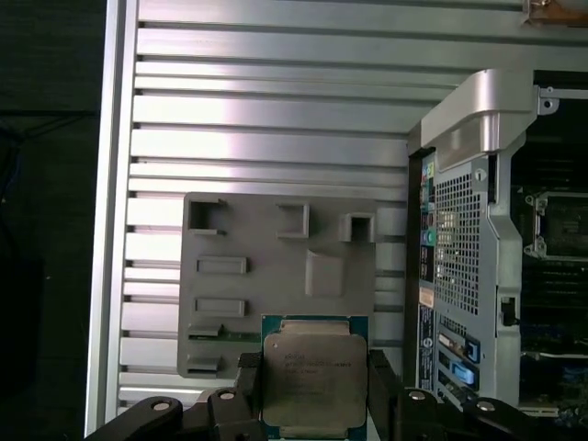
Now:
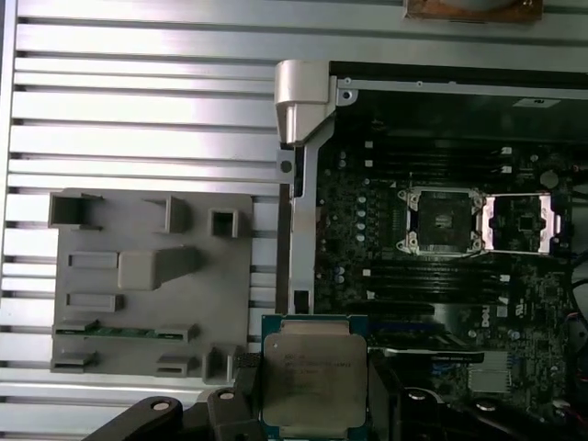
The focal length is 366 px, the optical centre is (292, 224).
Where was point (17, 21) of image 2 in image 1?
[138, 25]
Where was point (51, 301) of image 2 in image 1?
[175, 306]
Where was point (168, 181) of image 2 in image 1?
[291, 185]
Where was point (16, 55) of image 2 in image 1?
[136, 59]
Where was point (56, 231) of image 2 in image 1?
[179, 235]
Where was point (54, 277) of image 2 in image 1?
[178, 282]
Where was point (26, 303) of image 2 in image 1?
[147, 308]
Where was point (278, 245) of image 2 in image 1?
[408, 250]
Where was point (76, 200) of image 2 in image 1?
[202, 205]
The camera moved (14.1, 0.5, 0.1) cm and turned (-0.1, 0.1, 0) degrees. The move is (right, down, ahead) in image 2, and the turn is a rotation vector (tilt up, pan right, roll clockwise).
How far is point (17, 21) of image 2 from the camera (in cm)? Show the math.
Match in image 1: (138, 25)
Lens distortion: small
Corrected for the turn = (138, 25) rotated by (0.1, -0.1, 0) degrees = (137, 24)
Disparity in x = 137 - 17 = 120 px
Pixels from centre = 137 - 292 = -155 px
Depth = (focal length · move right - pixels from centre · move ahead) / disparity = (366 · 14.1 - (-155) · 0.1) / 120 = (5160.6 - (-15.5)) / 120 = 5176.1 / 120 = 43.1 cm
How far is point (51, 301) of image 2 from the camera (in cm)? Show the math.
Match in image 1: (175, 306)
Lens distortion: small
Corrected for the turn = (175, 306) rotated by (0.1, -0.1, 0) degrees = (174, 305)
Disparity in x = 174 - 51 = 123 px
Pixels from centre = 174 - 292 = -118 px
Depth = (focal length · move right - pixels from centre · move ahead) / disparity = (366 · 14.1 - (-118) · 0.1) / 123 = (5160.6 - (-11.8)) / 123 = 5172.4 / 123 = 42.1 cm
